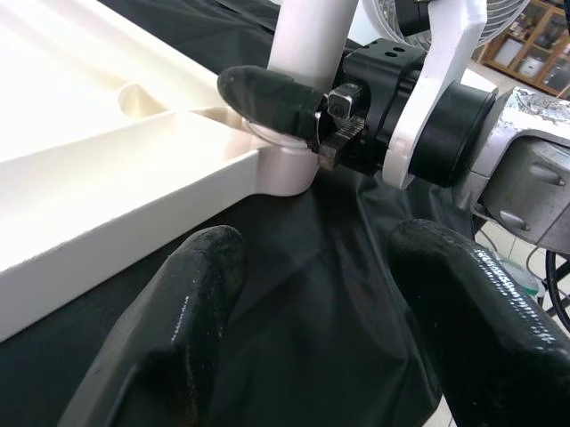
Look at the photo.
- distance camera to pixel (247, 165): 18.2 centimetres
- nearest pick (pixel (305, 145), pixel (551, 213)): Pixel (551, 213)
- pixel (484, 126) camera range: 14.0 centimetres
